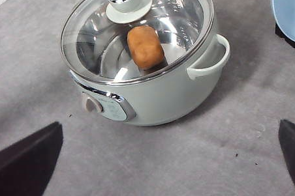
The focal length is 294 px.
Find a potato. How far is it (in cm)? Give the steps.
Location: (146, 48)
Opposite edges: (130, 52), (159, 41)
Size in the image = √((159 - 130)² + (52 - 41)²) = 31 px
True size ≈ 5.1 cm
Distance from the camera = focal length × true size / size in the image = 294 × 5.1 / 31 = 48.4 cm
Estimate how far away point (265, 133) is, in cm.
43.1
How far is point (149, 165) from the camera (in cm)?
44.0
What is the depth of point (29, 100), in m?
0.580
